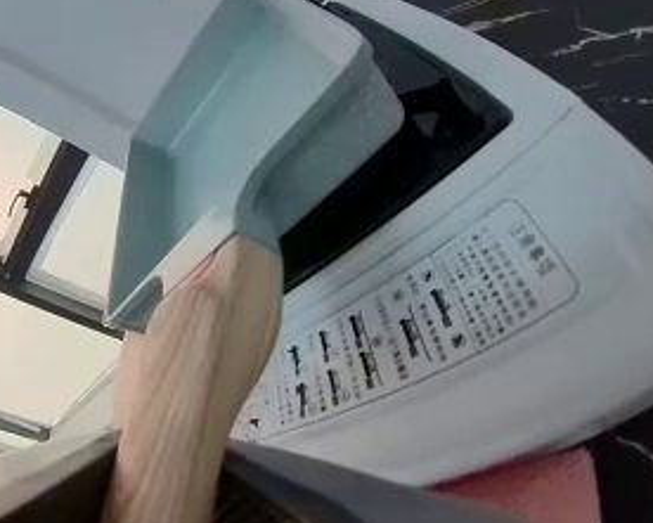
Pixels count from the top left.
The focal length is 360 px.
Input: From where this photo was taken, how far away is the point at (285, 372)? Answer in a sentence.
Output: The point at (285, 372) sits 6.1 in from the camera.
Input: What's the range from the camera to the point at (22, 183)? Answer in a sentence.
Output: From the look of it, the point at (22, 183) is 37.8 in from the camera.
Input: Say whether the point at (190, 408) is located less than 7.5 in from the camera that shot this.
Output: yes
Input: Let me know the depth of the point at (472, 332). Answer in a sentence.
Output: The distance between the lens and the point at (472, 332) is 4.6 in.
Input: Calculate the distance from the point at (190, 408) to the point at (22, 183). Answer in a sentence.
Output: The point at (190, 408) and the point at (22, 183) are 55.1 in apart.
Input: What is the depth value of the point at (498, 306)? Answer in a sentence.
Output: The point at (498, 306) has a depth from the camera of 4.5 in.
